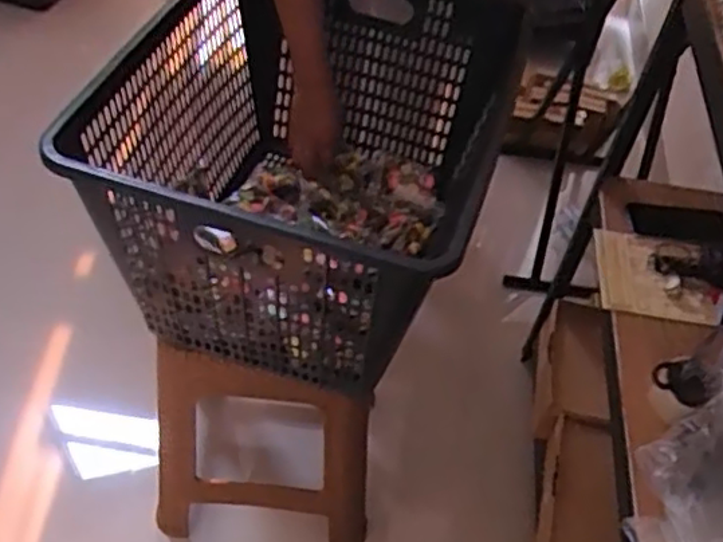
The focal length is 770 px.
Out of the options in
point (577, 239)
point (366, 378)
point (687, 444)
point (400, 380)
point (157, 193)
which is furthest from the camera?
point (400, 380)

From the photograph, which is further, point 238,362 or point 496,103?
point 496,103

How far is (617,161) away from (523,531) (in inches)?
38.52

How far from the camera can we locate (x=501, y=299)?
2335 millimetres

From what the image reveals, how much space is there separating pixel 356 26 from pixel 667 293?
615 mm

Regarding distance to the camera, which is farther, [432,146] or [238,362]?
[432,146]

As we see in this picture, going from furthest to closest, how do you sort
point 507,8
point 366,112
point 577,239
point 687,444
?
point 577,239 > point 366,112 > point 507,8 > point 687,444

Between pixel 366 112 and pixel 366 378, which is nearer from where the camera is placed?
pixel 366 378

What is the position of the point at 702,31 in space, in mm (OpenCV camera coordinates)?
(437, -303, 1027)

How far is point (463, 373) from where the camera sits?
70.63 inches

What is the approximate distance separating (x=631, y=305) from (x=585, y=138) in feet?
4.318

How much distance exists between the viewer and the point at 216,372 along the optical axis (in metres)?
1.041

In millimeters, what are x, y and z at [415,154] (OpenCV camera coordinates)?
(88, -186, 1293)

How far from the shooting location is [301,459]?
1.540 metres

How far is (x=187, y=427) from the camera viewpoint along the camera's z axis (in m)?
1.142

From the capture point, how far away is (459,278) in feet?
7.850

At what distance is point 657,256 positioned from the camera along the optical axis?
47.47 inches

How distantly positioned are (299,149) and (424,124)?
0.207 meters

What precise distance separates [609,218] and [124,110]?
2.673 ft

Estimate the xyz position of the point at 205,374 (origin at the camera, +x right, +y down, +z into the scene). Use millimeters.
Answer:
(-215, 145, 1053)

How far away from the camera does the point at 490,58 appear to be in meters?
1.149

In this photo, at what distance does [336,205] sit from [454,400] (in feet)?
2.710

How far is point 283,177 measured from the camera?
1.176 m
